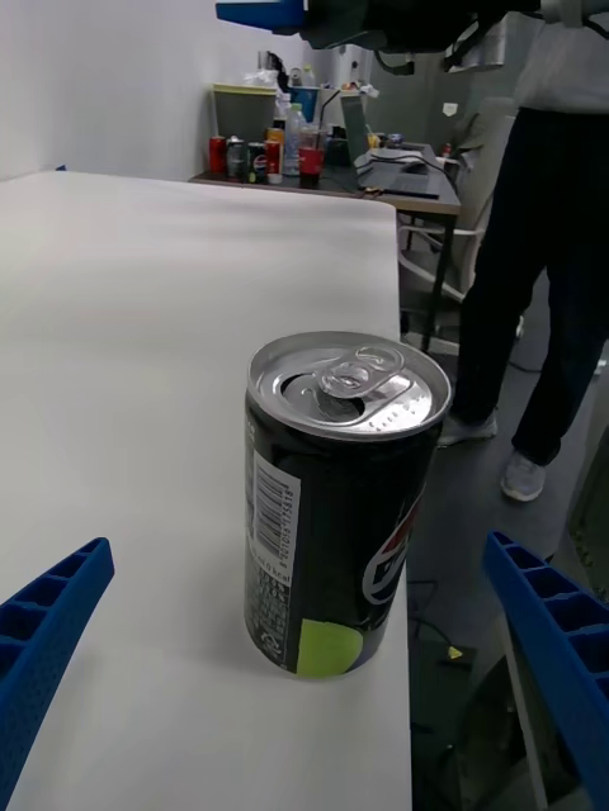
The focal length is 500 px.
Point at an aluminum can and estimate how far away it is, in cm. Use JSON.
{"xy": [347, 499], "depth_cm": 11.9}
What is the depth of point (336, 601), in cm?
14.1
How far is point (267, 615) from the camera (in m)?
0.156
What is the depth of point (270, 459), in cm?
12.1
